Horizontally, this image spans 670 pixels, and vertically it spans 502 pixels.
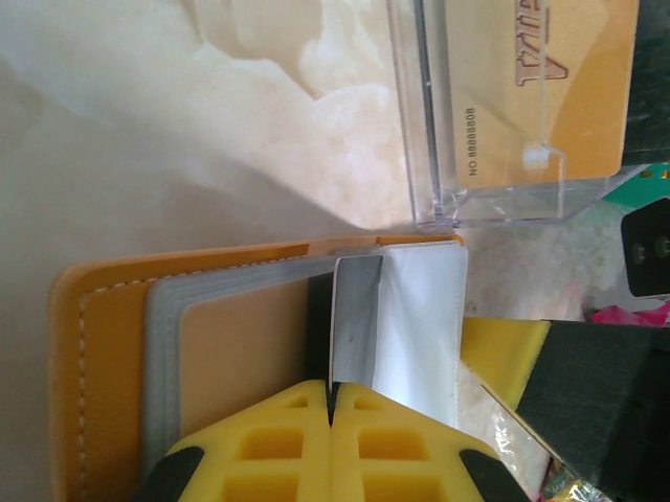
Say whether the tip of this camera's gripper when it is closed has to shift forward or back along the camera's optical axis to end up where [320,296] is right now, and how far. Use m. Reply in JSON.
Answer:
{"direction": "forward", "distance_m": 0.021}

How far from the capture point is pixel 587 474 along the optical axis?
0.14 meters

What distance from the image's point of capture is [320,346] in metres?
0.12

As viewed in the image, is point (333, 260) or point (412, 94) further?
point (412, 94)

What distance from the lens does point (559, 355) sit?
0.15 m

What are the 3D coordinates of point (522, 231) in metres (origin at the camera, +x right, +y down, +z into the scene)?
(0.115, -0.013, 0.241)

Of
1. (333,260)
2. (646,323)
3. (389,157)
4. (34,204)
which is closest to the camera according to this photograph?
(34,204)

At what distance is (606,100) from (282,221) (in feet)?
0.37

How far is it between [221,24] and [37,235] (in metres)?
0.06

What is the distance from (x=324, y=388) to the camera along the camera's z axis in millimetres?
87

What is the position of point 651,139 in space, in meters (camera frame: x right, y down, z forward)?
(0.115, -0.041, 0.144)

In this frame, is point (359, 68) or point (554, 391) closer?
point (359, 68)

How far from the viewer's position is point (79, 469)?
6.2 cm

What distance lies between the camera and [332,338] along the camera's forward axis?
11.0 centimetres

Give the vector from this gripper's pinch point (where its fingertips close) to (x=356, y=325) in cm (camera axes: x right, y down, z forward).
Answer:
(0.7, -1.3, 2.7)

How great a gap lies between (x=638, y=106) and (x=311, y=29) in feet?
0.39

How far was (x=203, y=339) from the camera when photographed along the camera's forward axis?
0.08 m

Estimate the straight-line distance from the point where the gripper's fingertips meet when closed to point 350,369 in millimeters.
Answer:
27

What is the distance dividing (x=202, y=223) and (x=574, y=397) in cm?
14.0

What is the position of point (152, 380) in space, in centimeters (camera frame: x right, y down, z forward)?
(-3.0, 2.1, 6.9)

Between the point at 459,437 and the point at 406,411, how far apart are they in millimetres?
12

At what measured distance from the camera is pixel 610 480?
0.459 feet

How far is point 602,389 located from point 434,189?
0.09m

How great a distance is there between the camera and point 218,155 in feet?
0.31

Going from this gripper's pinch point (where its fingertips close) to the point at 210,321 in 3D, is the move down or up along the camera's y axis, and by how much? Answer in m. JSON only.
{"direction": "up", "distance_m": 0.021}

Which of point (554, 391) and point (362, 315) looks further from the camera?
point (554, 391)

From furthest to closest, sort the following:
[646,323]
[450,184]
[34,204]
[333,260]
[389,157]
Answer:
[646,323], [450,184], [389,157], [333,260], [34,204]
